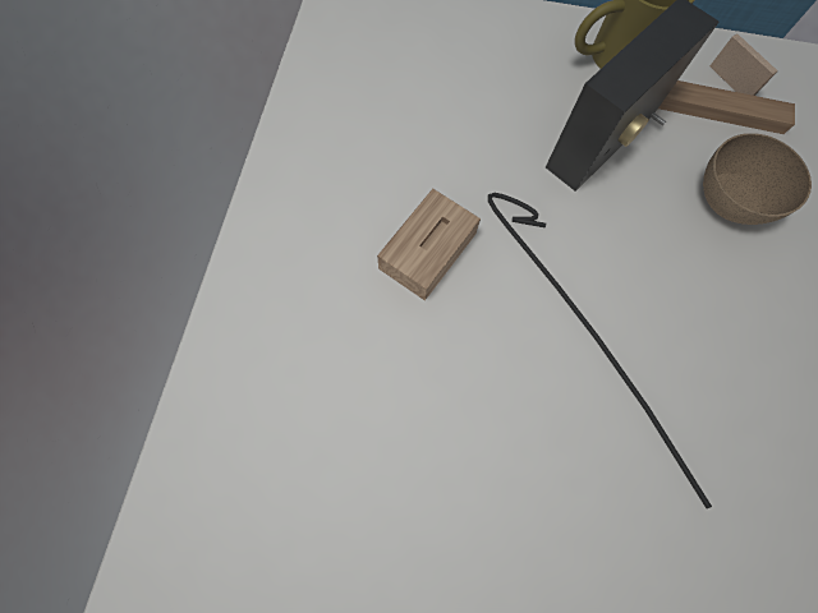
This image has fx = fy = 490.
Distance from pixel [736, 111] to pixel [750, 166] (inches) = 2
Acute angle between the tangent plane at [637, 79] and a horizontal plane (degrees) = 0
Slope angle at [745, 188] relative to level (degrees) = 0
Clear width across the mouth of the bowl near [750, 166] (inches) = 3
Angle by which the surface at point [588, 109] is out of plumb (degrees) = 0
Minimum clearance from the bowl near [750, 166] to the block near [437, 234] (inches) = 8
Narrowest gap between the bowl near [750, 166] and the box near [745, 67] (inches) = 3
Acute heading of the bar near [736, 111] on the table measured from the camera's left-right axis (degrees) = 14
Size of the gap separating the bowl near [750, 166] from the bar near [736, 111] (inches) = 2
